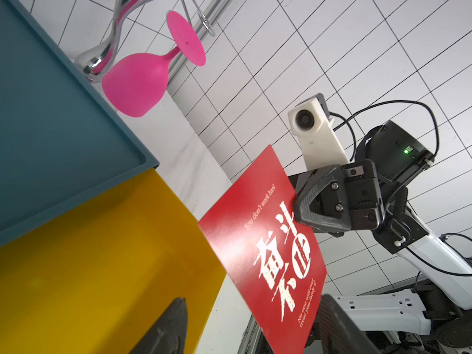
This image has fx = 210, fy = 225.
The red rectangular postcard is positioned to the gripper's right.
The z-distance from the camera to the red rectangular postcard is 13.9 centimeters.
